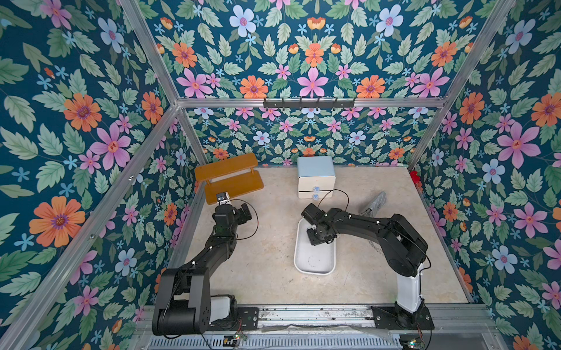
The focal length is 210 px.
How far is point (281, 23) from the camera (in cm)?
73.1
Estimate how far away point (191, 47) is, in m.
0.794
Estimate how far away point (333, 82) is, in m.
0.896
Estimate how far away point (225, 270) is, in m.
0.860
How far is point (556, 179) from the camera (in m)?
0.566
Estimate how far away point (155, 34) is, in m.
0.758
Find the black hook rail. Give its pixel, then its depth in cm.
(336, 103), 93.6 cm
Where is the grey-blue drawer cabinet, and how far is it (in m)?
(316, 176), 0.964 m
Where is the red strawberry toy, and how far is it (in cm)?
(415, 178), 119.2 cm
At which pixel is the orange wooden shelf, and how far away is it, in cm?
(252, 181), 116.1 cm
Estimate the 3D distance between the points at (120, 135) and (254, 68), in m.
0.527
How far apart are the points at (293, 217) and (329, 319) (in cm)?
43.5
